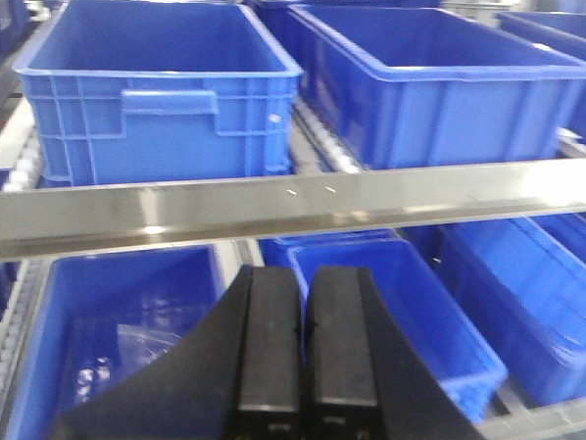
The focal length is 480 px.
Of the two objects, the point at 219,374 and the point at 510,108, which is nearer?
the point at 219,374

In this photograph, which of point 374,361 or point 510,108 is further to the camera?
point 510,108

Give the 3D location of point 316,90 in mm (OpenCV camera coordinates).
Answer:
(44, -244, 902)

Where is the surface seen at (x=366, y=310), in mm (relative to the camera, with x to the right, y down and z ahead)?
(15, 18, 100)

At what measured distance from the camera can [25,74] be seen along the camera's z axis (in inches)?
20.65

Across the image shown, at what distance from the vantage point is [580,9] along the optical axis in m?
1.377

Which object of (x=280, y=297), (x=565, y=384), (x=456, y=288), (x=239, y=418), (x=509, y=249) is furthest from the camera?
(x=456, y=288)

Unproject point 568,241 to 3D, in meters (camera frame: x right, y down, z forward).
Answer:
(0.724, 0.055, 1.295)

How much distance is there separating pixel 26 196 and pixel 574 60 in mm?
793

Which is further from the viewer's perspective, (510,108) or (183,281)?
(183,281)

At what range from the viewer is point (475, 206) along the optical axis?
2.614ft

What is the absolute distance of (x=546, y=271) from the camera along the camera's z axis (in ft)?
3.344

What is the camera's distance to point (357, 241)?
122.7 cm

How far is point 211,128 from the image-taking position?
617mm

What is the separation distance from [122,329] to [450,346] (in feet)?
2.272

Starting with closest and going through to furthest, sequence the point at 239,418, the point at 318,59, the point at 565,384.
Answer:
the point at 239,418
the point at 318,59
the point at 565,384

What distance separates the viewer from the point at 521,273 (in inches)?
42.22

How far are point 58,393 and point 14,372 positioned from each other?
139mm

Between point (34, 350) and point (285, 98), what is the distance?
62.3cm

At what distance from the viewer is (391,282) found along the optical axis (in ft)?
4.220

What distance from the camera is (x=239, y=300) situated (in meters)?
0.103

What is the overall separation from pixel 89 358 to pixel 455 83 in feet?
2.820

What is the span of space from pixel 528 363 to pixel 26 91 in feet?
3.440
